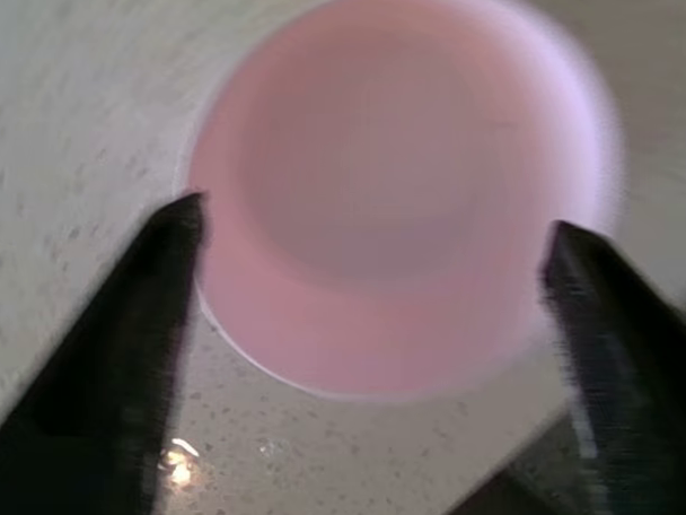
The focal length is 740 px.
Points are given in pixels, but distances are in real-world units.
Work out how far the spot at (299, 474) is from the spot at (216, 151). 13.5 cm
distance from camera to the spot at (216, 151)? 23.4 cm
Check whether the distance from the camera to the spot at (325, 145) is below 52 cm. Yes
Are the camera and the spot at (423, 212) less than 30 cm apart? Yes
